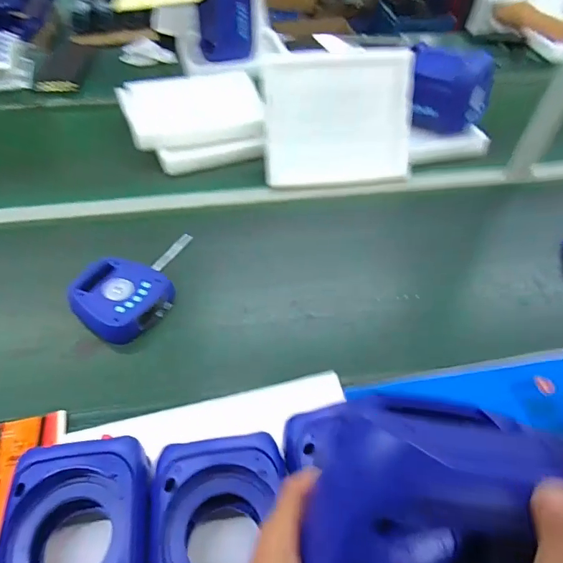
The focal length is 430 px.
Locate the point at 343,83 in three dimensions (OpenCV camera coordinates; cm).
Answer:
(14.2, -45.1, 101.9)

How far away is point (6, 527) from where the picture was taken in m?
0.487

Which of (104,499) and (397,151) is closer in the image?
(104,499)

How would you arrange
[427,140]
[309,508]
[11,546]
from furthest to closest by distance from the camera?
[427,140], [11,546], [309,508]

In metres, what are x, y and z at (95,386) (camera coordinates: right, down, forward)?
(-0.315, 0.178, 0.717)

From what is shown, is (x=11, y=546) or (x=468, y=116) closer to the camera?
(x=11, y=546)

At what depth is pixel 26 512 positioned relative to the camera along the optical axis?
19.61 inches

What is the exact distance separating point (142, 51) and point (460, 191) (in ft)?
3.486

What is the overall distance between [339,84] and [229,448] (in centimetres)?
84.0

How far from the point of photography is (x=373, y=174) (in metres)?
1.094

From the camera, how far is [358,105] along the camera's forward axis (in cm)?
103.6

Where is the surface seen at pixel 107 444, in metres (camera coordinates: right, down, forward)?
(-0.228, 0.213, 0.553)

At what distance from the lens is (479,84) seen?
1.094 metres

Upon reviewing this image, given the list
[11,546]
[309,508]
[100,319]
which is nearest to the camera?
[309,508]

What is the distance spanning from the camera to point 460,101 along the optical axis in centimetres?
113.1

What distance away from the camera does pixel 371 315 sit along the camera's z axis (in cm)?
84.0

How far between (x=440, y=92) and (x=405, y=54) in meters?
0.202

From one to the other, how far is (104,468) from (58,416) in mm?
176

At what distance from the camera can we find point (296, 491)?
320mm

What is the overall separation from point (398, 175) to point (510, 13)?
0.942 metres

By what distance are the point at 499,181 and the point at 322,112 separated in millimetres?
452

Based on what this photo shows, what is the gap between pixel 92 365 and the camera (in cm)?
74.1

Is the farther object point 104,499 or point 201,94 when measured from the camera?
point 201,94
